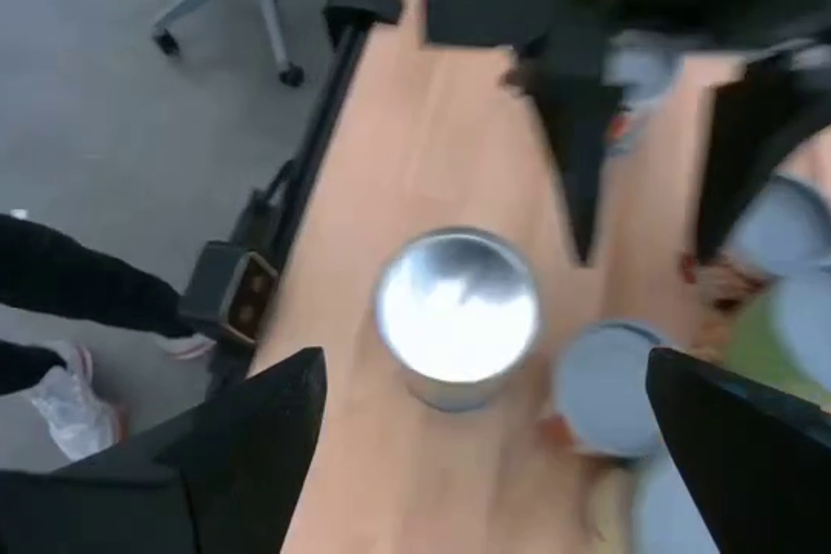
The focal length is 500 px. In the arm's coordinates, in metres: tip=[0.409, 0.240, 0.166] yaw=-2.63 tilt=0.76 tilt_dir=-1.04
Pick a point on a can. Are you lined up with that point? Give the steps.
Can: pixel (454, 314)
Spot straight below the gripper: (472, 439)
Error right in the image ≈ -0.009 m
Error up in the image ≈ 0.036 m
Image right, in the arm's axes = (cos(yaw), sin(yaw)) = (cos(-2.63), sin(-2.63)) = (-0.872, -0.490)
Image up, in the arm's axes = (-sin(yaw), cos(yaw)) = (0.490, -0.872)
Move = error right × image right + error up × image up = -0.009 × (-0.872, -0.490) + 0.036 × (0.490, -0.872) = (0.025, -0.027) m
Goal = tip + move = (0.409, 0.240) + (0.025, -0.027) = (0.434, 0.213) m
Length of the move = √(0.025² + (-0.027)²) = 0.037 m
Lined up (within 0.02 m)? 0.037 ≥ 0.02, so no
